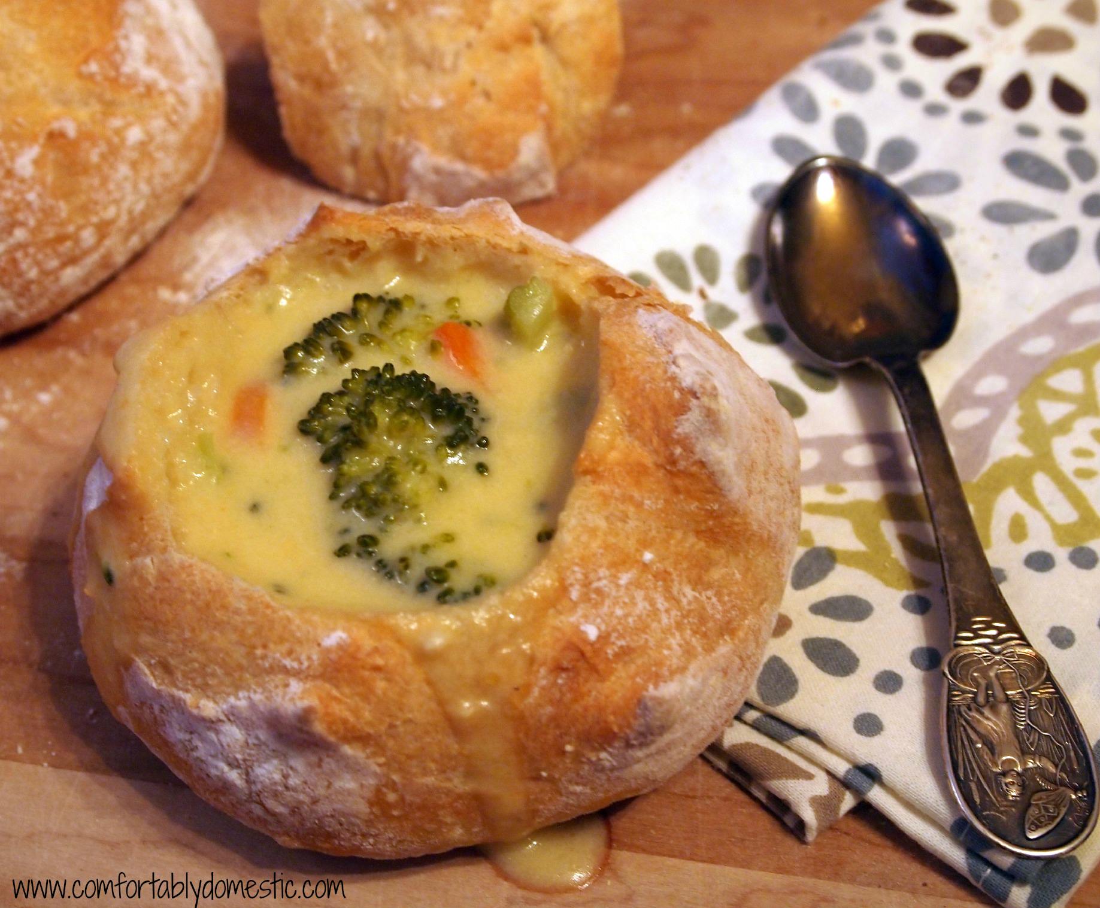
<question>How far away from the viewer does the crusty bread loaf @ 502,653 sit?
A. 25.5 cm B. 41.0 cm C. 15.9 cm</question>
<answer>A.</answer>
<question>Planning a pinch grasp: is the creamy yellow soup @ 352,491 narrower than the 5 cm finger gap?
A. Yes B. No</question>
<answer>B.</answer>
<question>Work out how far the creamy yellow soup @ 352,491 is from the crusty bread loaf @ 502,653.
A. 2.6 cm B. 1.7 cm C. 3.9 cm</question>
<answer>C.</answer>
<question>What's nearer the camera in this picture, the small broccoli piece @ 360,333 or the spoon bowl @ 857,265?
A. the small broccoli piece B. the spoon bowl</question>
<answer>A.</answer>
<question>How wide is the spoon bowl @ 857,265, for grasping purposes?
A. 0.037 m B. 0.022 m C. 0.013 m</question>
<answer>A.</answer>
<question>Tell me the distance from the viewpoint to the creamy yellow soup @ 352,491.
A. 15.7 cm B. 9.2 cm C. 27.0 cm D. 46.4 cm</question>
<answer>C.</answer>
